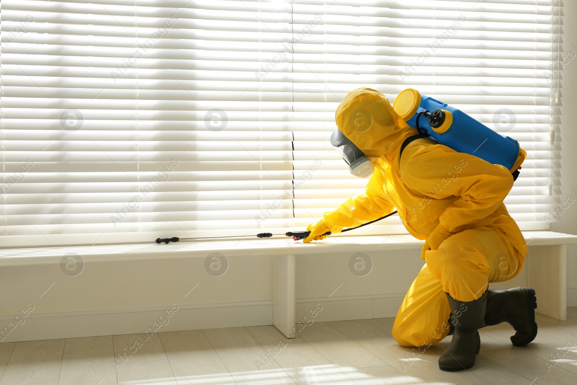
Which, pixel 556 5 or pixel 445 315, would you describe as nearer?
pixel 445 315

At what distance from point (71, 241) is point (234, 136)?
1007mm

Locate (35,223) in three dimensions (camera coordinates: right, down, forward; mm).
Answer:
(-1291, 158, 2309)

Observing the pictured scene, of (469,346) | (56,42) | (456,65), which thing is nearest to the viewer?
(469,346)

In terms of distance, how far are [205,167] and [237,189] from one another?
0.70ft

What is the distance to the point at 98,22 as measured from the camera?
7.65 ft

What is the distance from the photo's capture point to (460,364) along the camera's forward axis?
1.89 metres

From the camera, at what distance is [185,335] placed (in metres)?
2.36

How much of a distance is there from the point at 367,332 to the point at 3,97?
7.28 ft

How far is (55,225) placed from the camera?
2328 mm

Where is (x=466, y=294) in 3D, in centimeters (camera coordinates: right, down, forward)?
(74, 43, 189)

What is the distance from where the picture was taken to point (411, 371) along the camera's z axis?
188 cm

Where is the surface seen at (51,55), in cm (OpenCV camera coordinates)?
(-120, -70, 230)

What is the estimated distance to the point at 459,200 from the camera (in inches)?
76.7

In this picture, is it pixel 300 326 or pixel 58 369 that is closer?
pixel 58 369

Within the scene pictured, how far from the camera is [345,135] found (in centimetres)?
203

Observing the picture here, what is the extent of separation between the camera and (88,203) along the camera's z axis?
2.36 m

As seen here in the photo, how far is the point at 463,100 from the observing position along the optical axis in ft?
8.98

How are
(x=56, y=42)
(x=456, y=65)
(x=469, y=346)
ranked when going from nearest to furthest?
(x=469, y=346) → (x=56, y=42) → (x=456, y=65)

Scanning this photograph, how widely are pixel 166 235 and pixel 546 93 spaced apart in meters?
2.47

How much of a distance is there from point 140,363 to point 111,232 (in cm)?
72

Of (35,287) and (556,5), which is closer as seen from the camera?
(35,287)

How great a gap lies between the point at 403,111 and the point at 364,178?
13.9 inches
